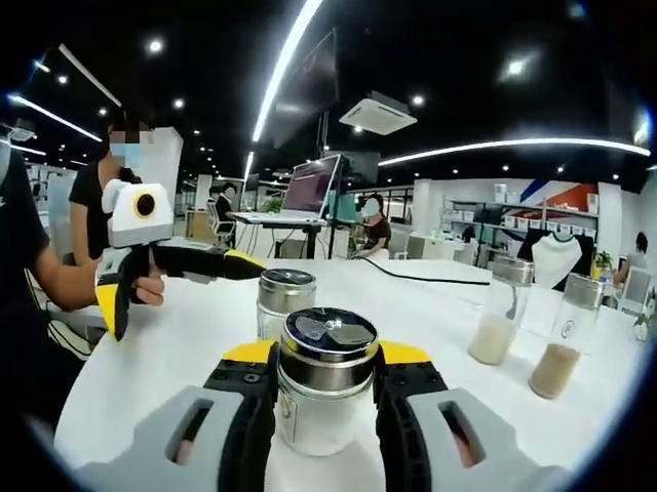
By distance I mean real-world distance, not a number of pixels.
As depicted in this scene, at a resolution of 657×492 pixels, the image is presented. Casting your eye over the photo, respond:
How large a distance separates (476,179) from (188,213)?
7.27 metres

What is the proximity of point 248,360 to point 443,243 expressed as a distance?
134.07 inches

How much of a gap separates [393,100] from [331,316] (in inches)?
129.55

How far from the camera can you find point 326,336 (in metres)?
0.09

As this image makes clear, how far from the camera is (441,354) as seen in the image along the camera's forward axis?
20.2 cm

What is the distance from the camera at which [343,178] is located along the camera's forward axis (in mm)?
1963

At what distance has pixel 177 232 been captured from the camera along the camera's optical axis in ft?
15.40

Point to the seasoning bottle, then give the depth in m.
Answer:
(324, 384), 0.075 m

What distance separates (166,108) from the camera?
2662mm

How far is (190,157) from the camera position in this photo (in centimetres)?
503.1

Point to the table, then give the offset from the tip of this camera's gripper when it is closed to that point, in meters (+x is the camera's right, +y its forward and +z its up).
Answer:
(205, 338), offset (-0.138, 0.060, -0.043)

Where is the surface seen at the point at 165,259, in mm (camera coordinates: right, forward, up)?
(-171, 185, -15)

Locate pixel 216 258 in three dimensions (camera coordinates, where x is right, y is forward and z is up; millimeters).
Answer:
(-109, 194, -13)

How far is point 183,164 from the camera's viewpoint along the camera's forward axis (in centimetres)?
480.5

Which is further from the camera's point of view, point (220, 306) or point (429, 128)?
point (429, 128)

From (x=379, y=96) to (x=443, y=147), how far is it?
1.96 m

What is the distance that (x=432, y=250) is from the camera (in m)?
3.07

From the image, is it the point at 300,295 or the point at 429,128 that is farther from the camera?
the point at 429,128
